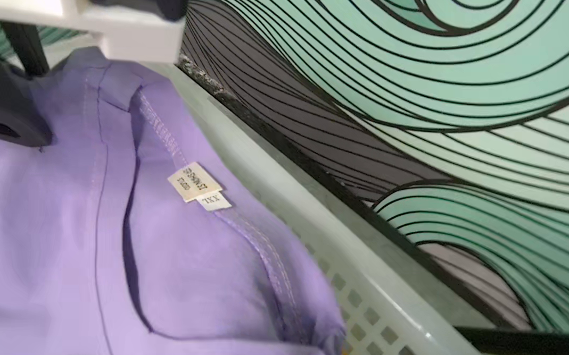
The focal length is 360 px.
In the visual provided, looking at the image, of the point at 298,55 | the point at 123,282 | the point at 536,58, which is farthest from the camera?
the point at 298,55

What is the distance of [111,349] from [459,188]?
29.5cm

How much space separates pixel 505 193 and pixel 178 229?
26.2cm

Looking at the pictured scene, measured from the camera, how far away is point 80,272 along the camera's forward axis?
14.7 cm

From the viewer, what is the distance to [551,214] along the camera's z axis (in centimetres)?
28.7

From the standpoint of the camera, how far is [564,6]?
0.230 metres

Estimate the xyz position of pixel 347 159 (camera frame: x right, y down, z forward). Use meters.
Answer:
(0.063, -0.015, 0.387)

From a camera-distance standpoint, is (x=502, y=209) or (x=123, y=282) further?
(x=502, y=209)

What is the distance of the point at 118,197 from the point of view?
0.163 metres

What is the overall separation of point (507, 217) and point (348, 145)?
0.475 feet

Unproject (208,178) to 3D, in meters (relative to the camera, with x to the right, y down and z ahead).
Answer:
(-0.037, 0.001, 0.167)

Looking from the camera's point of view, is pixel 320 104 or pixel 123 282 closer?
pixel 123 282

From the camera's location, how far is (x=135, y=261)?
14.4cm

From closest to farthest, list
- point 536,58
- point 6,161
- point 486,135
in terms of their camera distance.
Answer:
1. point 6,161
2. point 536,58
3. point 486,135

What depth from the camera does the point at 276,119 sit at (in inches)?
16.96

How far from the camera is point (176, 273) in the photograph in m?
0.135

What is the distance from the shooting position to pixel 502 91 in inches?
10.64

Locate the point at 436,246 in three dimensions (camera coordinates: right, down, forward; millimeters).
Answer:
(143, 64, 362)

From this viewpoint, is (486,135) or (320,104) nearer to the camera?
(486,135)

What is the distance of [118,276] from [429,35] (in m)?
0.260

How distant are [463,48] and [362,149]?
12.2cm

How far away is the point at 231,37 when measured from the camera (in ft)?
1.380

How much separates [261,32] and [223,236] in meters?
0.293
